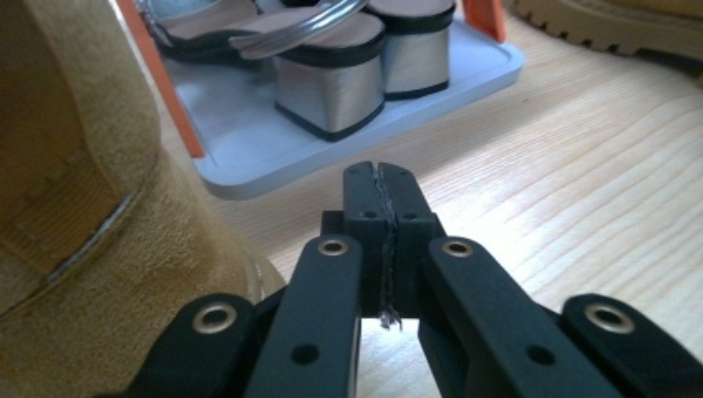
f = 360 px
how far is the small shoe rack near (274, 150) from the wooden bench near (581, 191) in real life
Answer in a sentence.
The distance separating the wooden bench near (581, 191) and the small shoe rack near (274, 150) is roughly 6.8 inches.
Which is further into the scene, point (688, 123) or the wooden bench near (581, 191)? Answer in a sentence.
Ranking point (688, 123) and the wooden bench near (581, 191) by depth, the farther comes out as point (688, 123).
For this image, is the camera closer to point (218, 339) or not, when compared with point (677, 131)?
Yes
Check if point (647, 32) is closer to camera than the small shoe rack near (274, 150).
No
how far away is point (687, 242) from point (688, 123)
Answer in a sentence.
The vector from point (688, 123) to point (687, 242) has a length of 4.2 inches.
